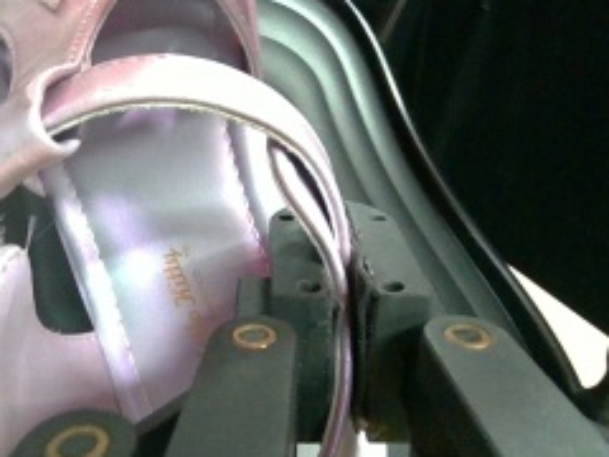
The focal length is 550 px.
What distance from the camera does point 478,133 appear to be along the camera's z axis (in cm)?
141.6

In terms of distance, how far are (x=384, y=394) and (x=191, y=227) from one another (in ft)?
0.204

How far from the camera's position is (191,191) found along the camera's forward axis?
0.422ft

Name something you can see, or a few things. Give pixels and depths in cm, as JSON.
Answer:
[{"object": "insole", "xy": [181, 280], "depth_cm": 12.2}]

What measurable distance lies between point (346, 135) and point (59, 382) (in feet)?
0.580

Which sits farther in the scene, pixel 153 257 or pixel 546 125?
pixel 546 125

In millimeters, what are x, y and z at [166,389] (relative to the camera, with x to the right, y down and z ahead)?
(-28, 33, 112)

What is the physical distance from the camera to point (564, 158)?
1.254m

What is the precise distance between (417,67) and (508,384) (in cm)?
153.6

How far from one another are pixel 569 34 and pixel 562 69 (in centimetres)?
7.5

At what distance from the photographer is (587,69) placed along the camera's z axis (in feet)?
3.925

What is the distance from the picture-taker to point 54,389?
109 mm

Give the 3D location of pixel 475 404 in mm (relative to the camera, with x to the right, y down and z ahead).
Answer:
(19, 20, 64)

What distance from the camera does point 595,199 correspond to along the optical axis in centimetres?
121.2

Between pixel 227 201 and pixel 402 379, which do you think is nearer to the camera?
pixel 402 379

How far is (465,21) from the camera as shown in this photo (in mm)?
1422

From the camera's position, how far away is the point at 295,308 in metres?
0.086

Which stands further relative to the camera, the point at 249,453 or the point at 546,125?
the point at 546,125
